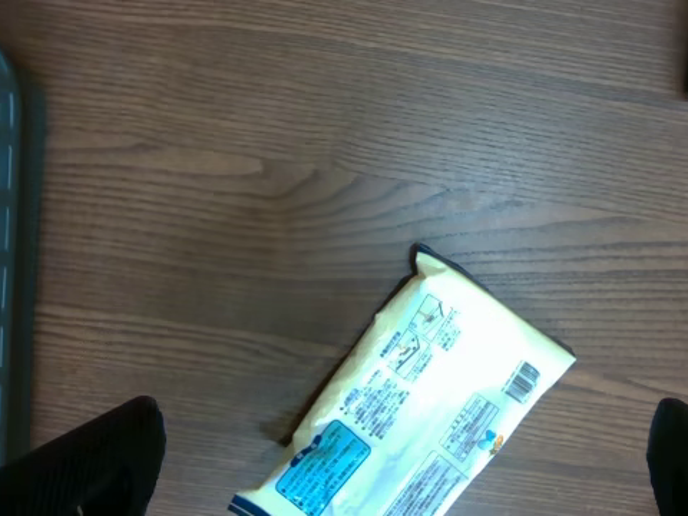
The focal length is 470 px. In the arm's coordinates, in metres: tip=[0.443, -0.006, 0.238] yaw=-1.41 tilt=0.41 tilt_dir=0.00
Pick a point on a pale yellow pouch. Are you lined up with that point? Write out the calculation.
Pale yellow pouch: at (449, 370)
Where the gripper would land: (373, 287)
Error right in the picture ~ 0.051 m
Error up in the picture ~ -0.054 m
Picture right, in the arm's axes = (cos(yaw), sin(yaw)) = (cos(-1.41), sin(-1.41)) = (0.160, -0.987)
Picture up, in the arm's axes = (-sin(yaw), cos(yaw)) = (0.987, 0.160)
Move = error right * picture right + error up * picture up = 0.051 * (0.160, -0.987) + (-0.054) * (0.987, 0.160) = (-0.045, -0.059) m
New position = tip + move = (0.443, -0.006) + (-0.045, -0.059) = (0.398, -0.065) m
Distance to move = sqrt((-0.045)**2 + (-0.059)**2) = 0.074 m
Lined up (within 0.02 m)? 0.074 >= 0.02, so no
